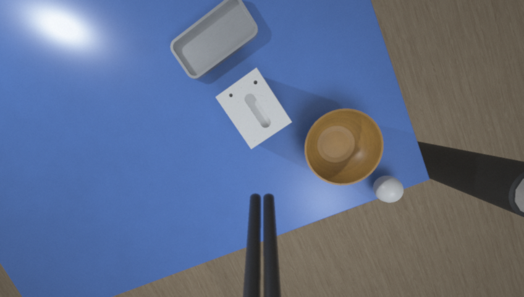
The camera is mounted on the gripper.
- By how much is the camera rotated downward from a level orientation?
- 81°
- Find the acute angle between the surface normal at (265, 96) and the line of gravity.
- 0°
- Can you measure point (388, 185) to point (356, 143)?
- 0.082 m
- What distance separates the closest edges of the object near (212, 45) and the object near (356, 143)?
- 0.163 m
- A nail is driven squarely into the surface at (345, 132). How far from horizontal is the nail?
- 86°
